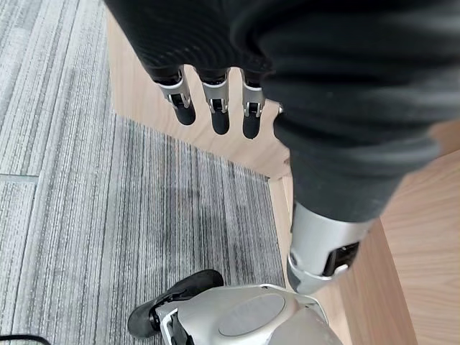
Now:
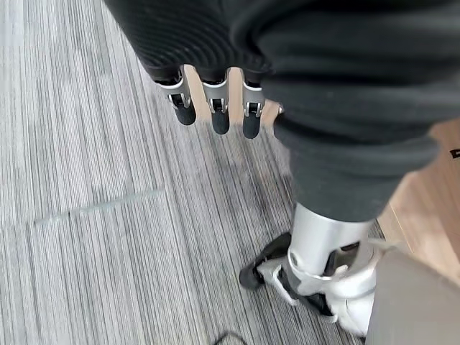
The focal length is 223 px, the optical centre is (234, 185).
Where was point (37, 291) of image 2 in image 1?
out of view
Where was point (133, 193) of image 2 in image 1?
out of view
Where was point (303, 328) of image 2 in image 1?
out of view
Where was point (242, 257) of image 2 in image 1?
[115, 295]
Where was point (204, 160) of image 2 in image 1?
[110, 161]
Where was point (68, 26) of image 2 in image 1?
out of view
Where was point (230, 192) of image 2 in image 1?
[129, 208]
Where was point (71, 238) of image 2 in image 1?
out of view
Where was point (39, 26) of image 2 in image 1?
out of view
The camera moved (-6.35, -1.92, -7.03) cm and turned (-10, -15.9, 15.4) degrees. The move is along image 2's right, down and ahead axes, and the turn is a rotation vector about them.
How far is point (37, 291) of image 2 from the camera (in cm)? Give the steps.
Match in image 1: out of view, so can't triangulate
Depth by eye ≈ 51.4 cm
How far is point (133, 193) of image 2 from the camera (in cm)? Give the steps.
Match in image 1: out of view, so can't triangulate
Depth by eye ≈ 57.5 cm
